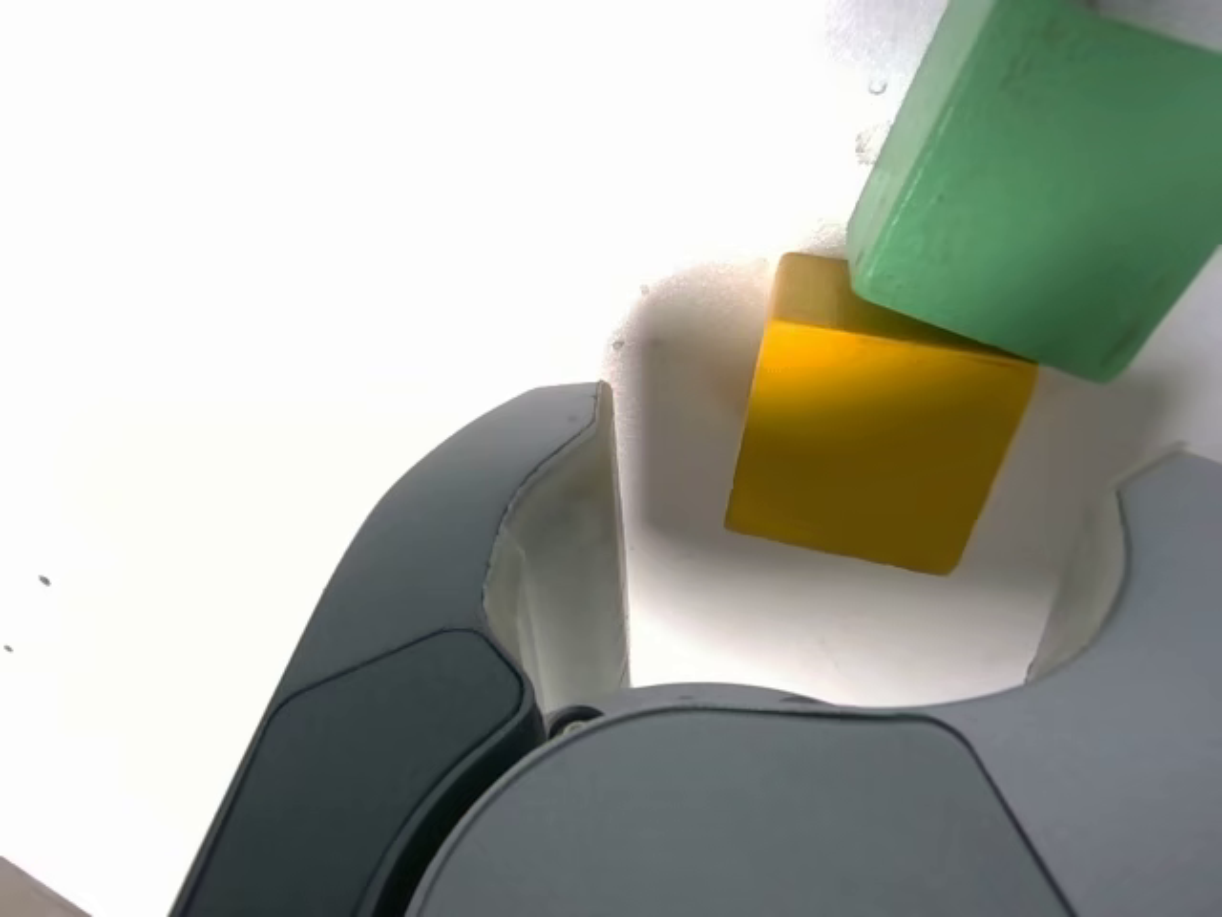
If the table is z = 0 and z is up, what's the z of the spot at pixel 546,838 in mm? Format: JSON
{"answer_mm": 120}

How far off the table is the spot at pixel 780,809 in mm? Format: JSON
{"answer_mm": 115}

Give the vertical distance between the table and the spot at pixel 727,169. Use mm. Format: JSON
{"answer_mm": 0}

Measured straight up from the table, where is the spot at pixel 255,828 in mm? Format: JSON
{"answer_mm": 122}

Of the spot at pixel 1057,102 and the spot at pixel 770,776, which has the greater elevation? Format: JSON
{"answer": "spot at pixel 770,776"}

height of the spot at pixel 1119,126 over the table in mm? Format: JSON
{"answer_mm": 39}

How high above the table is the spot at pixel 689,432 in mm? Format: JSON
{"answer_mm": 0}

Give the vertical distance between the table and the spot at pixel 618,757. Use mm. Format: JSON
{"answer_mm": 113}

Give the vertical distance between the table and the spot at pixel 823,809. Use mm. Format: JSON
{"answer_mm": 114}

